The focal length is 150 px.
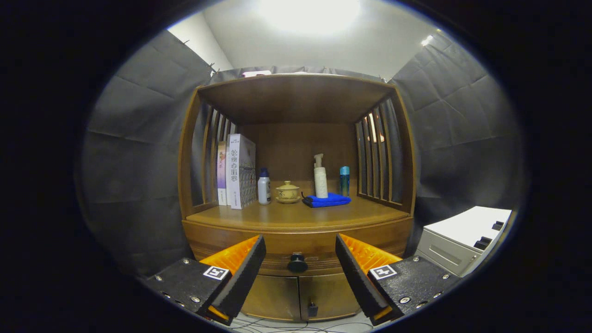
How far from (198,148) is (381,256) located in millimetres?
1139

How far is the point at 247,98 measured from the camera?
0.384 m

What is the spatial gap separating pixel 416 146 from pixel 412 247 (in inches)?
36.13

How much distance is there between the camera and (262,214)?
1.210 ft

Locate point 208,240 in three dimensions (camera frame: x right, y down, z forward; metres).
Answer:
(-0.205, 0.175, 0.261)

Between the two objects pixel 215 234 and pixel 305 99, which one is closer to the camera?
pixel 215 234

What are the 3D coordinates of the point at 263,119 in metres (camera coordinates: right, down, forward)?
(-0.152, -0.252, 0.580)

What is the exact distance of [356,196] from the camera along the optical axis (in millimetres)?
599

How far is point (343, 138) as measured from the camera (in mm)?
640

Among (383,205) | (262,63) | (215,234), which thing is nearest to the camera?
(215,234)

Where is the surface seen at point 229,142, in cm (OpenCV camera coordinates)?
(-22.1, -10.6, 42.6)

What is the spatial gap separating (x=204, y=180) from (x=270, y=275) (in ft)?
1.124

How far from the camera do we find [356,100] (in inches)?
15.62

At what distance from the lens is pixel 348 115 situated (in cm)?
53.8

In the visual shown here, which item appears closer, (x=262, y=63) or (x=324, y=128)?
(x=324, y=128)

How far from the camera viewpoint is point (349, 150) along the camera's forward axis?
64.0cm

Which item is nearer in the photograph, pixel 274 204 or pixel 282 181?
pixel 274 204

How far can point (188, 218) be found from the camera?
271mm

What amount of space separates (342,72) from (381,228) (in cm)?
167.0

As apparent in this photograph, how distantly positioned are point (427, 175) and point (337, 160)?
2.552 feet

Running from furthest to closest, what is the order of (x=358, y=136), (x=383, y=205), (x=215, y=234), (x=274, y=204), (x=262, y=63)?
(x=262, y=63) → (x=358, y=136) → (x=274, y=204) → (x=383, y=205) → (x=215, y=234)

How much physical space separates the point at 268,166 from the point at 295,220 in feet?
1.167

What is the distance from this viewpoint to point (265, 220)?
32.5cm
